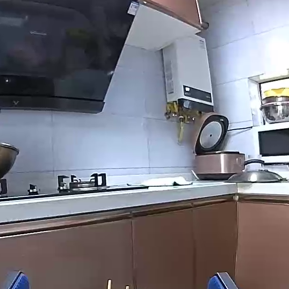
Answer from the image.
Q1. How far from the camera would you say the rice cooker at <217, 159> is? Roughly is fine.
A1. 1.64 m.

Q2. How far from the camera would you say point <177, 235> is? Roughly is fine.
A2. 0.95 m.

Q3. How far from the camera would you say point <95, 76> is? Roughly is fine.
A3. 1.28 m.

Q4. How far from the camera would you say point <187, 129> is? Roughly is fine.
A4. 1.85 m.

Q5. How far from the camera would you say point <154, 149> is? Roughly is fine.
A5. 1.68 m.

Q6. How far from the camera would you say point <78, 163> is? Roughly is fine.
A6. 1.35 m.

